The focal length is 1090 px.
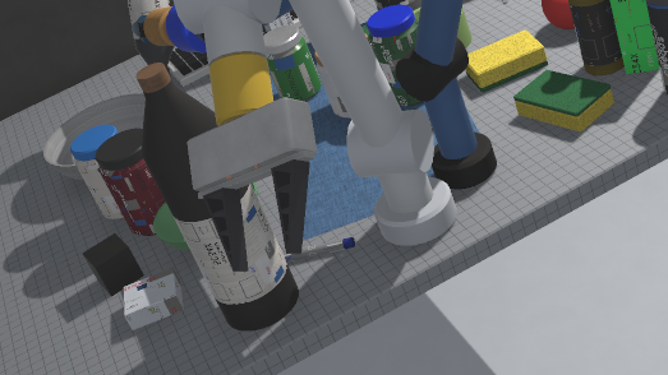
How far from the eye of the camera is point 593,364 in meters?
1.945

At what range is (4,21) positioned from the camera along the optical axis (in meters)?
1.823

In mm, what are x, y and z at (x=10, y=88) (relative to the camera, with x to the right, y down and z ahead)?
(-553, -170, 1876)

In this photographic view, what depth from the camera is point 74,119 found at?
5.433 ft

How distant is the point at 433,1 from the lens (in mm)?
1128

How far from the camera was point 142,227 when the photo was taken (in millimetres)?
1414

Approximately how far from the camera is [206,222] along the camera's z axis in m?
1.118

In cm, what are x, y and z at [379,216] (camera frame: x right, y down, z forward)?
(5.2, 3.2, 123.3)

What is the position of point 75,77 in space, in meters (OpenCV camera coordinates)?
(-0.450, -0.193, 1.909)

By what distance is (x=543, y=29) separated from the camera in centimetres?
152.8

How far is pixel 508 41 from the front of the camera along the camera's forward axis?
147.0 centimetres

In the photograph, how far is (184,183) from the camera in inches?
42.94
